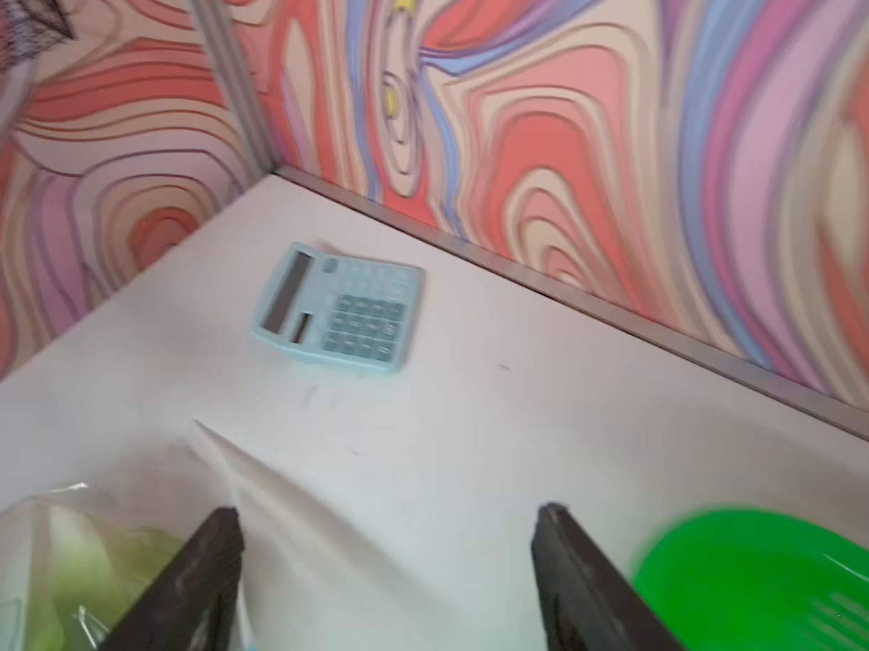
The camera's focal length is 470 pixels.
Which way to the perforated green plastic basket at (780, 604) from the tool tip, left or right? right
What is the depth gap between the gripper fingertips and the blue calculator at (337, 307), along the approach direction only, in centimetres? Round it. around 34 centimetres
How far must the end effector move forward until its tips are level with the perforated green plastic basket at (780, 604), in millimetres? around 74 millimetres
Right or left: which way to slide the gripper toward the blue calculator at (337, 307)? left
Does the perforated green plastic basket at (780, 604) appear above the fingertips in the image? no
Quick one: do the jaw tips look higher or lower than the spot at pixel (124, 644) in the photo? higher
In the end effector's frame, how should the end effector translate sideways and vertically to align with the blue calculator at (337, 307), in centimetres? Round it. 4 centimetres to the left / 16 centimetres down
